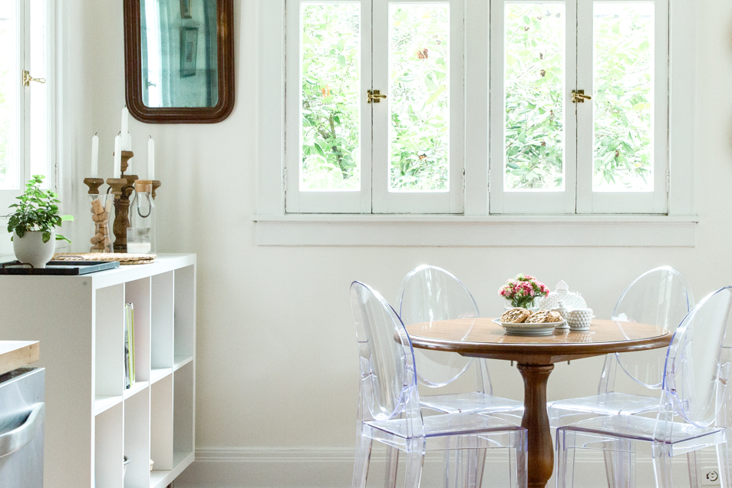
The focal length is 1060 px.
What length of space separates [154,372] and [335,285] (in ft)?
2.59

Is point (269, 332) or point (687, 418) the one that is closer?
point (687, 418)

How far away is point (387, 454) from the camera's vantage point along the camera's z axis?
4.12 meters

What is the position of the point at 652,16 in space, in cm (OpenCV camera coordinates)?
(111, -88, 397)

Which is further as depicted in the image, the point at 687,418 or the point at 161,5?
the point at 161,5

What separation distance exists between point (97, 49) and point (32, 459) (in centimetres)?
257

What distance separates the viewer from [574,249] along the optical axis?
4.03m

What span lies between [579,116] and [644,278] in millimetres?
678

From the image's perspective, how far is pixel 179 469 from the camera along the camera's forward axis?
392cm

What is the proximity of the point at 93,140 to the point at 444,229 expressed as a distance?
1.32 metres

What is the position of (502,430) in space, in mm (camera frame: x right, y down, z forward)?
(412, 561, 3178)

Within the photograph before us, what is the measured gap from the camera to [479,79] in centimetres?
402

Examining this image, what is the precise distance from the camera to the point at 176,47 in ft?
13.6

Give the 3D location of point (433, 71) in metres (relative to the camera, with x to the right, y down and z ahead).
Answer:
(0.26, -0.67, 4.07)

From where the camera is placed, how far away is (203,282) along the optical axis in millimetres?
4225

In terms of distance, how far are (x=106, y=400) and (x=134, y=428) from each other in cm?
41

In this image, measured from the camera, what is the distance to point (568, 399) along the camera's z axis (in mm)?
3849

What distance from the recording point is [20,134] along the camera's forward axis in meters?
3.60

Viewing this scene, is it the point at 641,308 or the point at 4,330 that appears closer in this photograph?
the point at 4,330

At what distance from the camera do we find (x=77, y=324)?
309cm

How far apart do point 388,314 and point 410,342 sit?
13 cm
